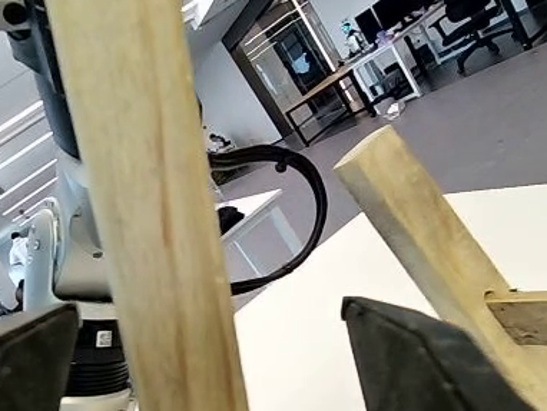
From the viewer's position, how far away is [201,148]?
3.10 inches

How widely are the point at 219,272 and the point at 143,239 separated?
0.016m

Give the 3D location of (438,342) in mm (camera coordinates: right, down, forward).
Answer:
(26, 22, 70)

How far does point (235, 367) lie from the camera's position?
8.6 cm

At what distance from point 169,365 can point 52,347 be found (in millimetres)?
23

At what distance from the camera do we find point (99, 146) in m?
0.072

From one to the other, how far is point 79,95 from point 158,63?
1.4cm

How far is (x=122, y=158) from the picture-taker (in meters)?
0.073

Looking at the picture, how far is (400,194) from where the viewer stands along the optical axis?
0.647ft

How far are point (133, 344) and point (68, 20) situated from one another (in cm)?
5.7

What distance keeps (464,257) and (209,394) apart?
0.153 m

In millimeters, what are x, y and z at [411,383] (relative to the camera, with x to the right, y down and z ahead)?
(23, 29, 71)

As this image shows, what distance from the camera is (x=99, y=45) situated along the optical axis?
0.217ft

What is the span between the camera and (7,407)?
6.0 centimetres

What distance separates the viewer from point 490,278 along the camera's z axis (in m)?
0.203

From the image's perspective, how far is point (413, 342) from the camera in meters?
0.072

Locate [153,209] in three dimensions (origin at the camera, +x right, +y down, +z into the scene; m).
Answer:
(-0.021, 0.001, 0.076)
